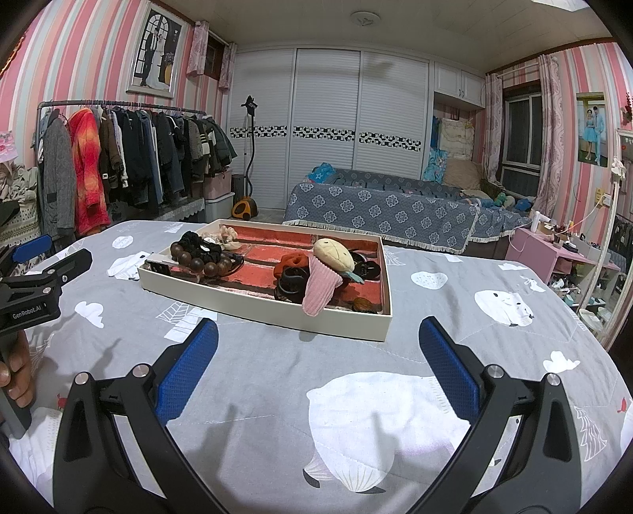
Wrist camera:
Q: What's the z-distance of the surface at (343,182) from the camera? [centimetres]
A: The depth is 275.1 centimetres.
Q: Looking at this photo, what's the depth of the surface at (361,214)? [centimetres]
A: It's 150.1 centimetres away.
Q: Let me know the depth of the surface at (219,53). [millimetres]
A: 2463 millimetres from the camera.
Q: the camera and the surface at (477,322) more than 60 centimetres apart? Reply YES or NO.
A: NO.
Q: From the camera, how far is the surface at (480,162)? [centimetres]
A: The depth is 287.9 centimetres.
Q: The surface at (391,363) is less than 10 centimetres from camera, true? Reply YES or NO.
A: NO.
